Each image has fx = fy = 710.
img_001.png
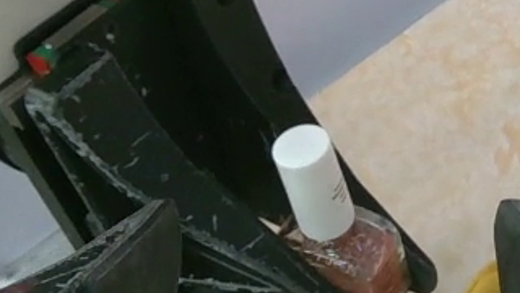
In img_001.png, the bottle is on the right.
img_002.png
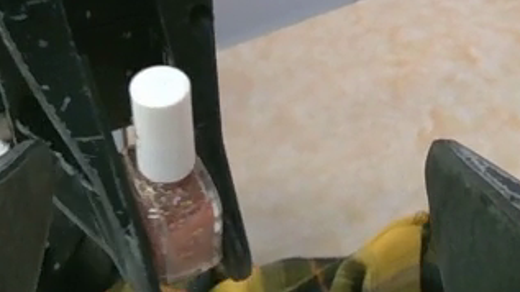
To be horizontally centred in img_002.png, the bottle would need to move right.
